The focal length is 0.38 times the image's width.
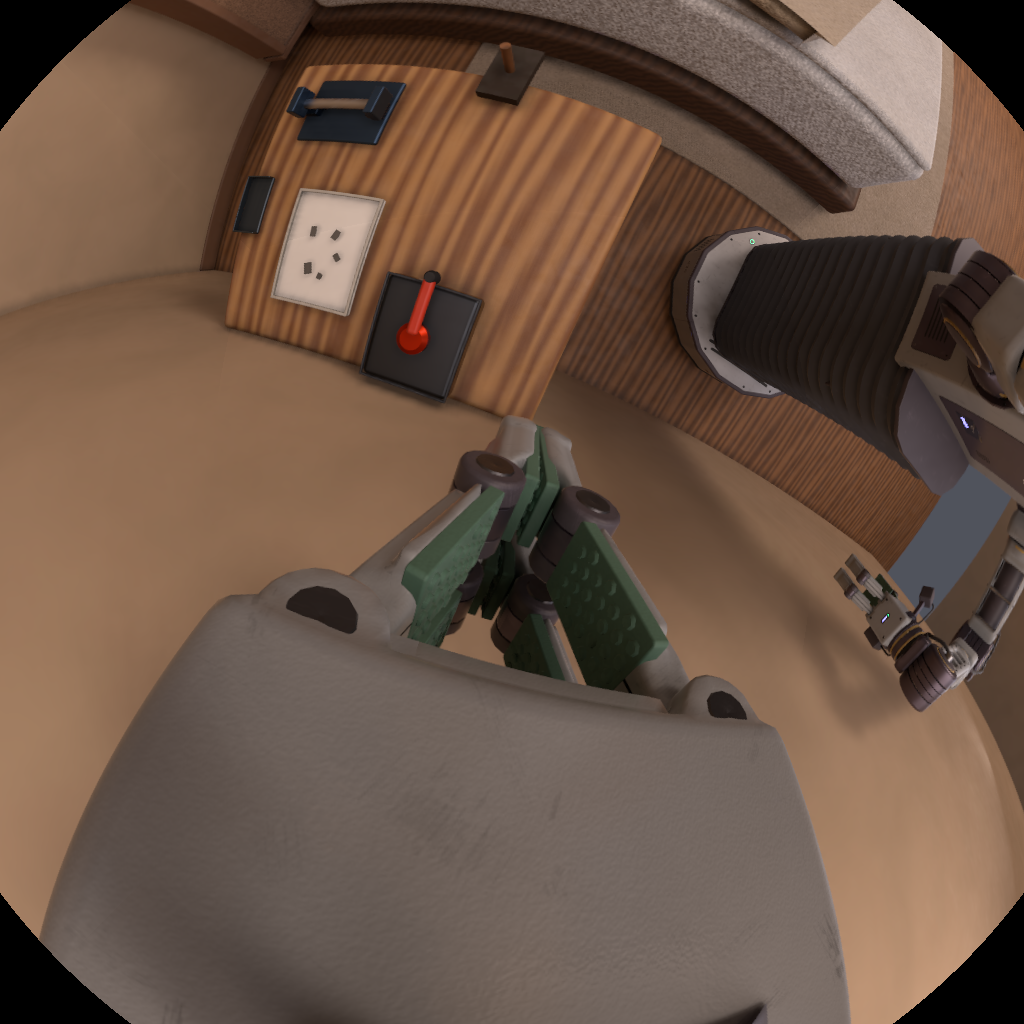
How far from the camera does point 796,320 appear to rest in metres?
0.611

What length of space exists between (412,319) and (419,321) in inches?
0.44

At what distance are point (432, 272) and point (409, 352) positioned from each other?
13.0 cm

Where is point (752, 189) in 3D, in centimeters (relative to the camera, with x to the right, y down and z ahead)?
(89.8, -120.4, 87.0)

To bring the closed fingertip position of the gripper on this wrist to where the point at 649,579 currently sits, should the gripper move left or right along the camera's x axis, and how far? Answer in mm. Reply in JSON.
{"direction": "right", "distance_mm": 164}

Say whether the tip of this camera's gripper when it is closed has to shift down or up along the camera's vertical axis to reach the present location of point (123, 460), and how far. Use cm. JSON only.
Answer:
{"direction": "up", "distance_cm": 4.8}

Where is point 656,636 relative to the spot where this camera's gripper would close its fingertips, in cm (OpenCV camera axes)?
(2.4, 2.2, -7.2)

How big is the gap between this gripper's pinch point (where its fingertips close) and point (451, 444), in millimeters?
407

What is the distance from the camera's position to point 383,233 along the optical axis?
19.87 inches

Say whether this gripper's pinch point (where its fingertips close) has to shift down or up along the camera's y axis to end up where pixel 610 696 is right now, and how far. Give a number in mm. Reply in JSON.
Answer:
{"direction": "down", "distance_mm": 27}

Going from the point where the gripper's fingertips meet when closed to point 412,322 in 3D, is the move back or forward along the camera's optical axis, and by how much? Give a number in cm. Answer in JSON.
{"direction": "forward", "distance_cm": 37.9}

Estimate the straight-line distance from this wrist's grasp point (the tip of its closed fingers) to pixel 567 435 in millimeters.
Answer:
645

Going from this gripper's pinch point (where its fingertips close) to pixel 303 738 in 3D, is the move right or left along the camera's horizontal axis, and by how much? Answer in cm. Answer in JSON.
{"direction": "left", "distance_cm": 1.6}

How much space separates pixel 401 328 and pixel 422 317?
0.041 m

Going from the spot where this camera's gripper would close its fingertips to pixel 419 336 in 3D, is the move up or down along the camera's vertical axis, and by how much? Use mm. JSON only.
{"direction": "up", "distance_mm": 262}

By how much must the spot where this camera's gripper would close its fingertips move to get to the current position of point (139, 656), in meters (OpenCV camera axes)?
(-0.224, 0.089, 0.013)

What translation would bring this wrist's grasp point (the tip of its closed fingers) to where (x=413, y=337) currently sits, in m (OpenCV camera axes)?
(-0.148, -0.261, 0.399)

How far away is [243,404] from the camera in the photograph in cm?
39.8

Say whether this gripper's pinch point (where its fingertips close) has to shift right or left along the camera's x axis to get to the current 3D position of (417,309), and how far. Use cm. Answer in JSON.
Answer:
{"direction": "left", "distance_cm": 13.8}

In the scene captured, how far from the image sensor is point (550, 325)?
57.8 cm
